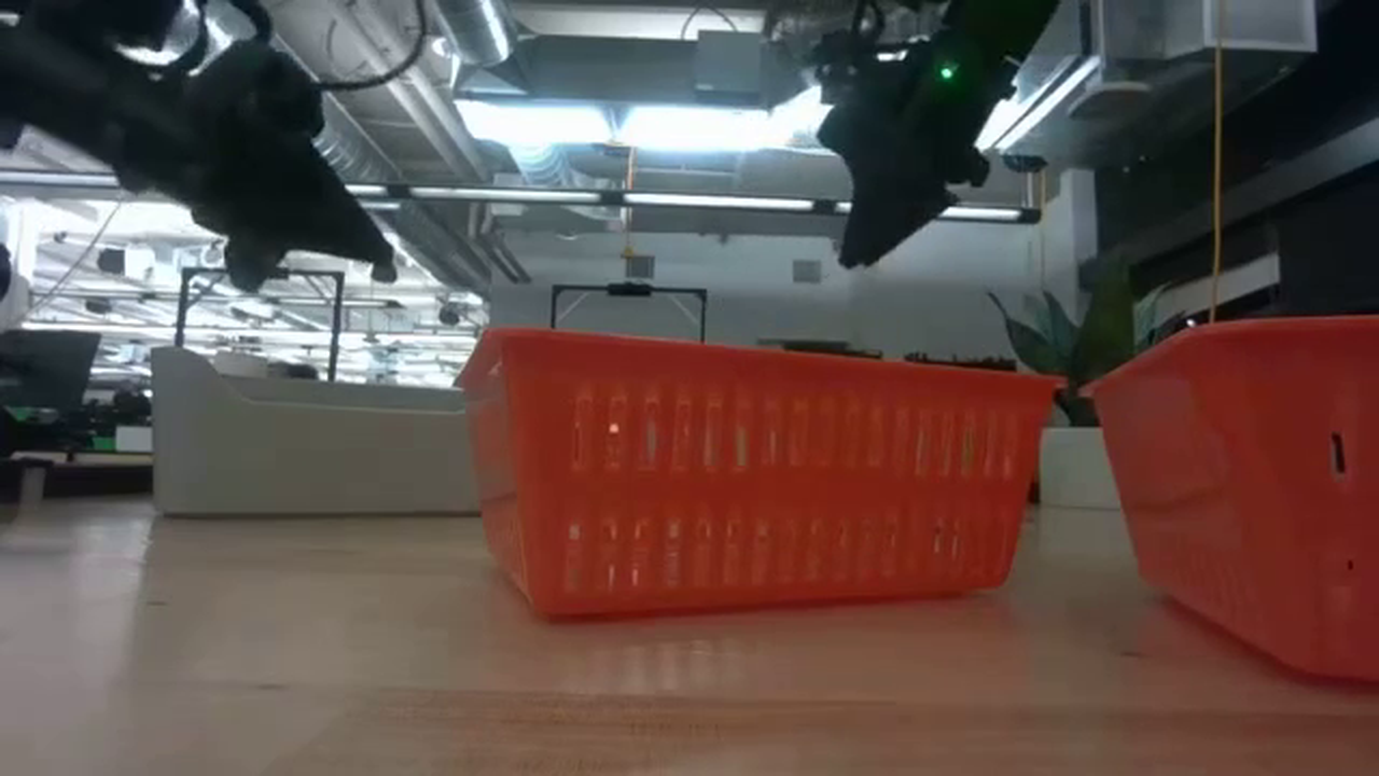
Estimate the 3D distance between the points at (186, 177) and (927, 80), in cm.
42.7
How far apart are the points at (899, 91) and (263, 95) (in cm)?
38.1
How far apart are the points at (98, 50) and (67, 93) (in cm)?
3.2
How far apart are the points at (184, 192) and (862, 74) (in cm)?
40.5
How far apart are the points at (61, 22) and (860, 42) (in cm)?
45.7
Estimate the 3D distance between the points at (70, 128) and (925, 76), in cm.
48.0
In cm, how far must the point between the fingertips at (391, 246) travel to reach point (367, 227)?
1.8
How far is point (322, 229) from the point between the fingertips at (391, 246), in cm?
4.0
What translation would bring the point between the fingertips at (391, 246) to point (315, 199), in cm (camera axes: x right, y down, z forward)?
-3.3, -2.3, -2.6
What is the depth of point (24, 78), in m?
0.362
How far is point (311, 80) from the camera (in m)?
0.436
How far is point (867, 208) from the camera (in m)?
0.464
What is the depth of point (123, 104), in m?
0.373
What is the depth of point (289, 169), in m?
0.406
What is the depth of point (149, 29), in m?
0.390
